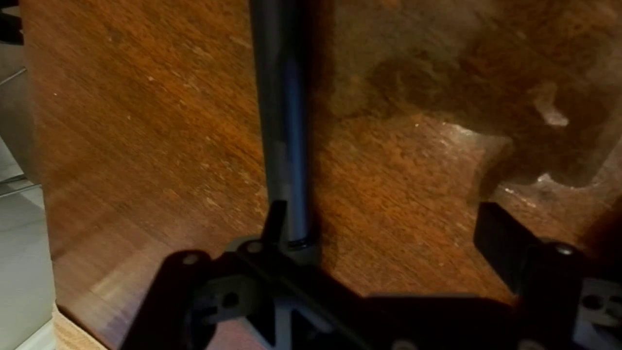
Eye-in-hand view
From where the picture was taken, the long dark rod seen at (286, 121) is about 17.9 centimeters away.
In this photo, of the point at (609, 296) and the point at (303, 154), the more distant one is the point at (303, 154).
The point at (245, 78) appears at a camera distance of 19.3 centimeters.
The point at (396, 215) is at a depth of 19.9 centimeters.
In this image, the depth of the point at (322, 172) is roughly 20.4 centimeters.
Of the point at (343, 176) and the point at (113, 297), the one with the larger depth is the point at (113, 297).
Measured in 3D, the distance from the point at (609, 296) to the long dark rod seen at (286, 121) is 14.1 centimeters.
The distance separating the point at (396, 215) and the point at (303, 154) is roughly 6.2 centimeters.
